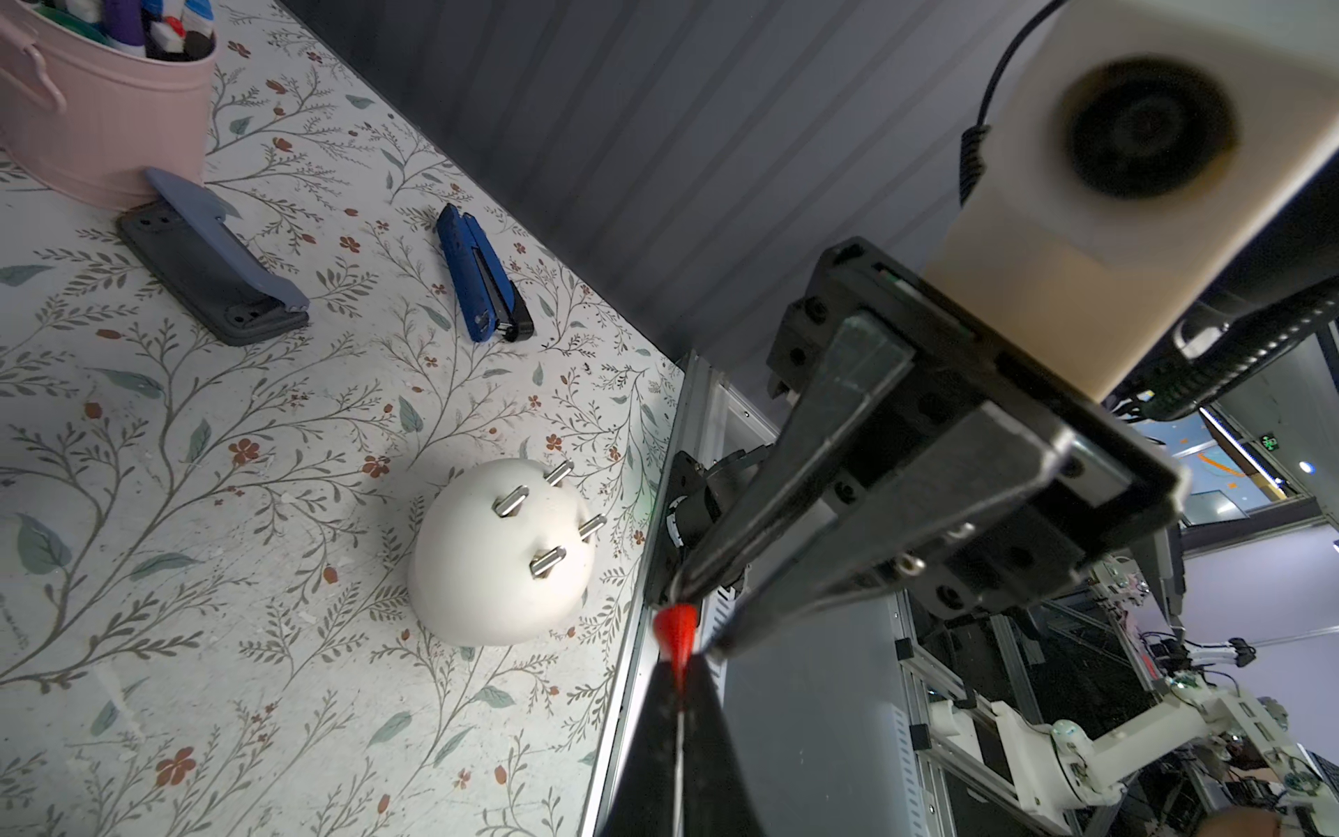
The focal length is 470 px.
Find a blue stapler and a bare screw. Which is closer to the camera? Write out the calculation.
Blue stapler: pixel (495, 309), depth ≈ 47.9 cm
Bare screw: pixel (509, 503), depth ≈ 28.4 cm
Depths: 28.4 < 47.9
Closer to the camera: bare screw
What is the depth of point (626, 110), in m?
0.573
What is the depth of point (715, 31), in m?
0.510
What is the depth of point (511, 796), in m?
0.317
